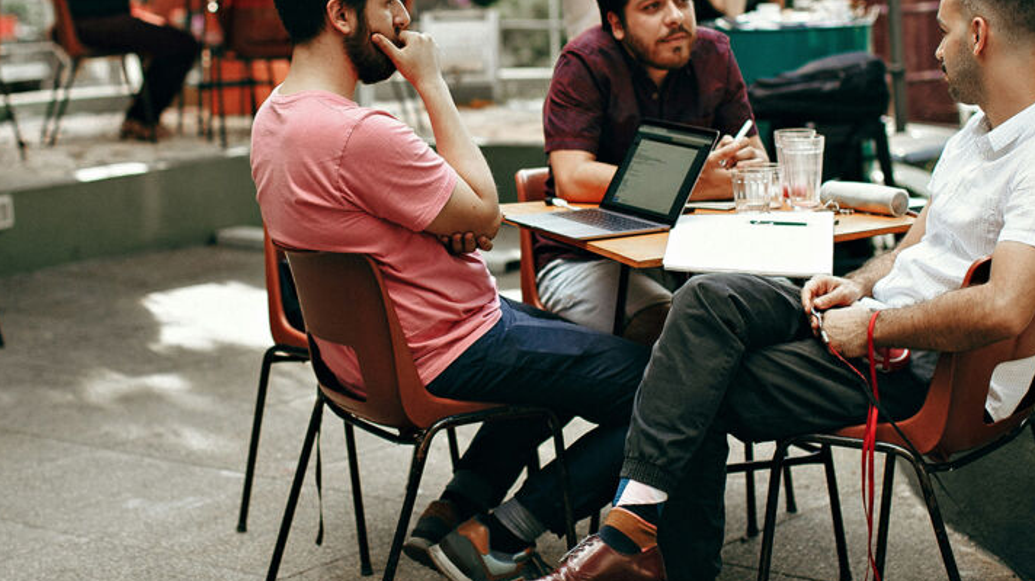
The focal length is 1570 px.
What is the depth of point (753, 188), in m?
3.613
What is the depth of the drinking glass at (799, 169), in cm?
358.6
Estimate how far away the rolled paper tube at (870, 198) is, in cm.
356.8
